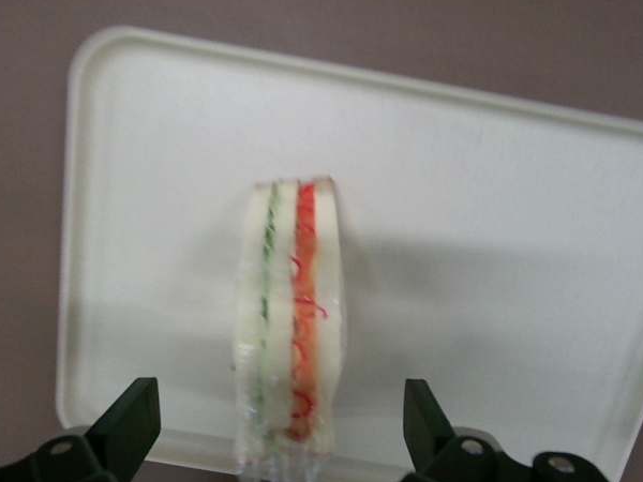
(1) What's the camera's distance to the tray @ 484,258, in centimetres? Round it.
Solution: That's 26 centimetres.
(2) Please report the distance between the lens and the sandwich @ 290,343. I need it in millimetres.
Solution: Somewhere near 188 millimetres.
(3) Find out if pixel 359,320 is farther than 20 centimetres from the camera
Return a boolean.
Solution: true
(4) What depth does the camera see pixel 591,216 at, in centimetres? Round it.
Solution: Estimated at 25 centimetres.
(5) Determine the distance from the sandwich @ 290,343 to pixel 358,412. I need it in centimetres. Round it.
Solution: I get 12 centimetres.
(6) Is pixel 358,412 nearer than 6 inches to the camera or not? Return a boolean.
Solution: false
